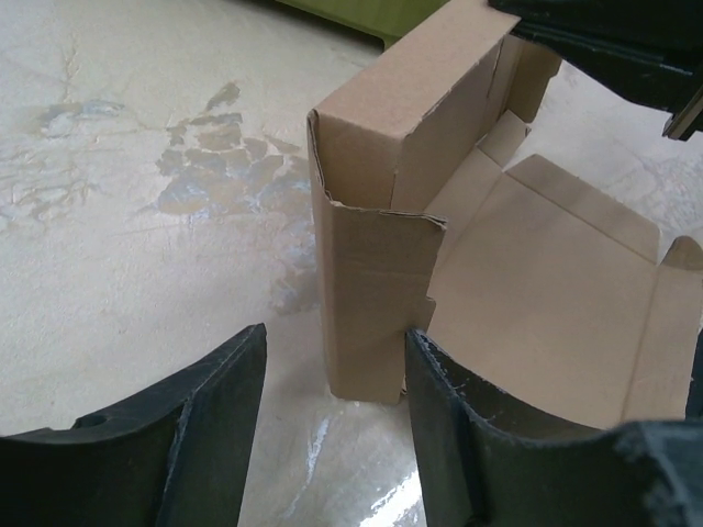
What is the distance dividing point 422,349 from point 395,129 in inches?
2.41

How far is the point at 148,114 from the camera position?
25.7 cm

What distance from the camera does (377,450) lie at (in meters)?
0.20

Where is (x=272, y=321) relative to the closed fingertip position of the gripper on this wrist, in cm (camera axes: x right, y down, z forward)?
(-3.5, 0.3, 6.9)

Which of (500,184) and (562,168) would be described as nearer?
(500,184)

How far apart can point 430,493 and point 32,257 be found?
0.20 meters

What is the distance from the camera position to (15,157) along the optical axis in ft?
0.72

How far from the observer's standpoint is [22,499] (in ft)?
0.14

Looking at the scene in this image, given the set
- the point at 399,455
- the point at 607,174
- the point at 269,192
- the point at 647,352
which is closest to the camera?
the point at 399,455

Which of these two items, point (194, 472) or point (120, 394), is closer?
point (194, 472)

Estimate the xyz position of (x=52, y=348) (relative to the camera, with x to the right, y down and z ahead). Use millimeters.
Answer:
(-132, 35, 182)

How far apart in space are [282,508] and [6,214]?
189 mm

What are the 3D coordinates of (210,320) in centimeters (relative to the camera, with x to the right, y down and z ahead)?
(-7.2, 2.6, 20.8)

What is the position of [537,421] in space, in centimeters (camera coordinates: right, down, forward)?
(3.1, 2.7, 7.4)

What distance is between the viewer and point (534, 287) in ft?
0.93

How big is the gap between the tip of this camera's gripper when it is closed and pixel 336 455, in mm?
78

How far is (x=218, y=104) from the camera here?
0.911 ft

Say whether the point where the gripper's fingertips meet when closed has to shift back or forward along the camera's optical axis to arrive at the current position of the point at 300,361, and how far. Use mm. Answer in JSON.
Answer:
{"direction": "forward", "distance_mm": 64}

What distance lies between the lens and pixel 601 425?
246 mm

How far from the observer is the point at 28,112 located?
233 mm

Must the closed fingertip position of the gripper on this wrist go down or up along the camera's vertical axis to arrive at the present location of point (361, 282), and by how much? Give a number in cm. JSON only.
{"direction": "up", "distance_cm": 1.9}

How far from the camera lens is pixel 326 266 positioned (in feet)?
0.45

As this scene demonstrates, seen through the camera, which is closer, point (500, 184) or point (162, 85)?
point (162, 85)

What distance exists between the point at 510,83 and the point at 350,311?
0.817ft

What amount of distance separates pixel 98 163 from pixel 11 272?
0.07m

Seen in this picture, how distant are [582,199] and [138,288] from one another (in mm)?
326

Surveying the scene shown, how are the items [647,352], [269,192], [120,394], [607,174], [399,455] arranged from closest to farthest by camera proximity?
[120,394] → [399,455] → [269,192] → [647,352] → [607,174]
